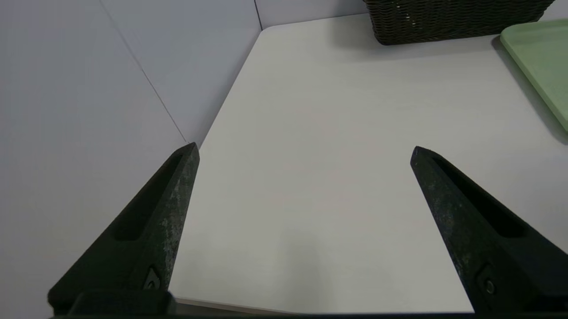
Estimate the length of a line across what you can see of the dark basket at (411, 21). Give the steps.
Physical size ≈ 22.5 cm
Opposite edges: (372, 22), (526, 22)
Apparent size = 526 - 372 = 154 px
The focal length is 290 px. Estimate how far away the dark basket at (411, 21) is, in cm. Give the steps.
Distance from the camera = focal length * physical size / apparent size = 290 * 22.5 / 154 = 42.4 cm
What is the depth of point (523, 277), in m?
0.062
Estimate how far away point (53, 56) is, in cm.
23.1
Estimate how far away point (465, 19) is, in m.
0.431
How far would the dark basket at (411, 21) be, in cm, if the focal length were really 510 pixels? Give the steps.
Distance from the camera = focal length * physical size / apparent size = 510 * 22.5 / 154 = 74.5 cm
